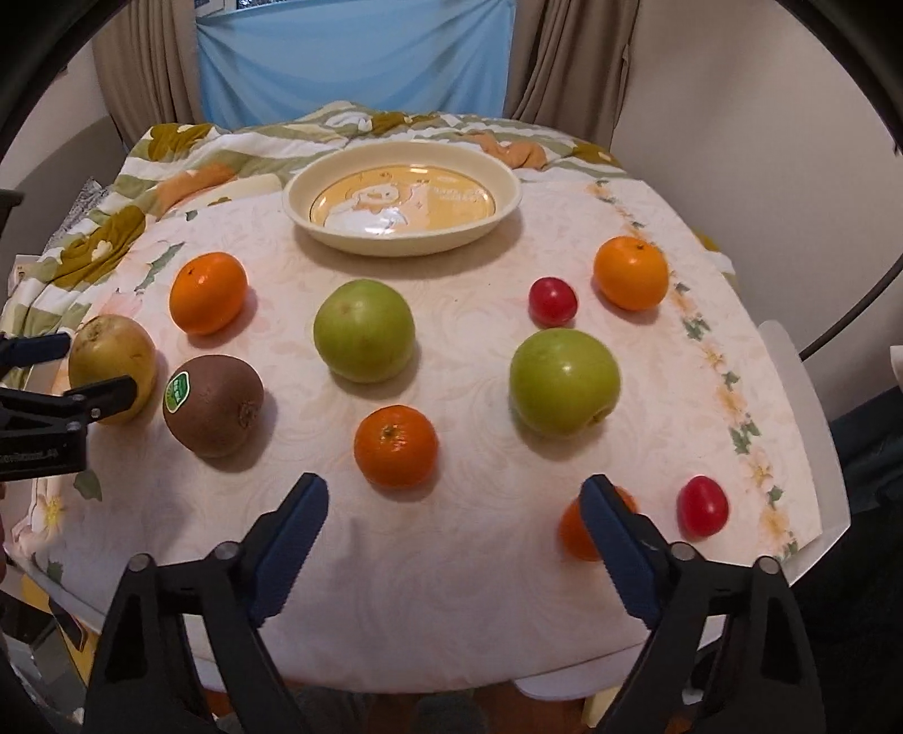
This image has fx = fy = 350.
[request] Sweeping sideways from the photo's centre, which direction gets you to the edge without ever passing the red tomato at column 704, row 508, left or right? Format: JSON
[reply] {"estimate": "left"}
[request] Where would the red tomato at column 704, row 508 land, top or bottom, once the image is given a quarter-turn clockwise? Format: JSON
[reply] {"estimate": "bottom"}
